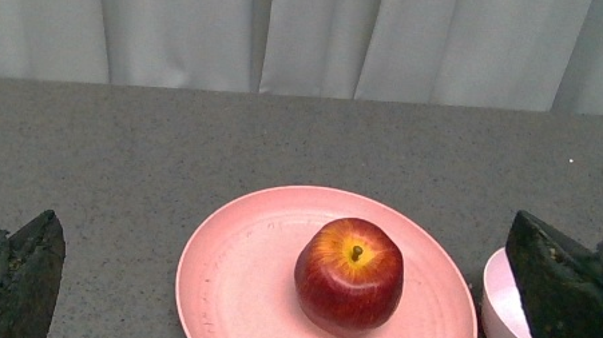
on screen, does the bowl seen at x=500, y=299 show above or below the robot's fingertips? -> below
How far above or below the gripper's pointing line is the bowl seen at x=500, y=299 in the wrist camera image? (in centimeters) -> 25.5 down
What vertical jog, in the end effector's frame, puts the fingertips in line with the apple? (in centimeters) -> 20.0 down
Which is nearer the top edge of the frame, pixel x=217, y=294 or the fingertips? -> the fingertips
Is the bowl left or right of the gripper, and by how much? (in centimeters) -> 20.2 to the right
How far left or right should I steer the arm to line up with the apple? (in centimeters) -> 7.1 to the right
